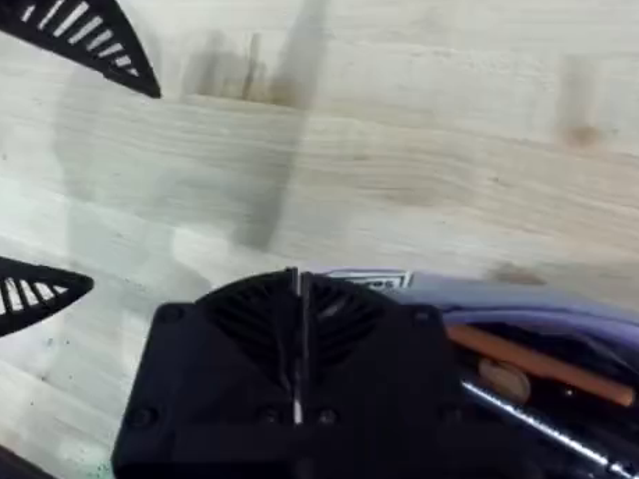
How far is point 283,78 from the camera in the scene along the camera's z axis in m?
0.325

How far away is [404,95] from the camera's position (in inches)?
11.62

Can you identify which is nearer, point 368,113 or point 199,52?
point 368,113

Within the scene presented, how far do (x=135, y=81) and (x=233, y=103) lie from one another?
0.350 feet

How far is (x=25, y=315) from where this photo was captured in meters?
0.215

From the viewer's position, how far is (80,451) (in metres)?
0.351

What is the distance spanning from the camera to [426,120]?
289 mm

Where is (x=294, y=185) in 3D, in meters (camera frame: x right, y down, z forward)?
(-0.016, -0.033, 0.314)

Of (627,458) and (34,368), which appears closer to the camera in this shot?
(627,458)

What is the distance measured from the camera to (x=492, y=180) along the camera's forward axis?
0.897ft

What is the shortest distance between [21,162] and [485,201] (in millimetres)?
358

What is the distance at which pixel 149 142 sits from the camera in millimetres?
358

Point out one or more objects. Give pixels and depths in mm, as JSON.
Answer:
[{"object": "orange pen", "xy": [538, 368], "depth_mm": 224}]

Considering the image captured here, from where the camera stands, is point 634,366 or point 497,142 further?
point 497,142

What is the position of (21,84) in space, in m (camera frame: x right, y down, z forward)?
(-0.250, -0.130, 0.413)

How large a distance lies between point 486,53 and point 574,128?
62mm

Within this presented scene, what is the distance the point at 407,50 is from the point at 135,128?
198 millimetres

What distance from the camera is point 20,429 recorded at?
373 mm
